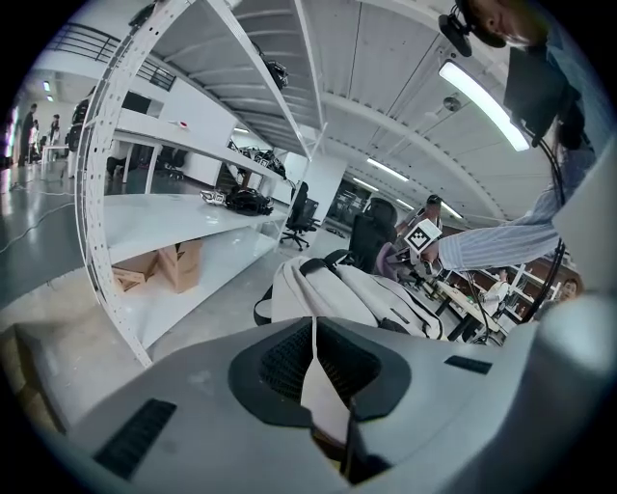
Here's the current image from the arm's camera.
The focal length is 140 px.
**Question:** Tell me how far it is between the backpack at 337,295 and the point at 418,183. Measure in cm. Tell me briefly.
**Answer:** Taking depth into account, the backpack at 337,295 and the point at 418,183 are 525.8cm apart.

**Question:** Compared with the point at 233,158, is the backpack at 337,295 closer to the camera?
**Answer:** yes

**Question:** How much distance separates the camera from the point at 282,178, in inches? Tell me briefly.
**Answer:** Relative to the camera, the point at 282,178 sits at a depth of 49.0in.

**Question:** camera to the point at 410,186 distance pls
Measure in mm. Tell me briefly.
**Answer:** The distance from the camera to the point at 410,186 is 4120mm.

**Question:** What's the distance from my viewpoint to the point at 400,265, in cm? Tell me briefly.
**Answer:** In this image, the depth of the point at 400,265 is roughly 47.0cm.

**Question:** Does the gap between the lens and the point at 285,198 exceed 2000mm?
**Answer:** yes

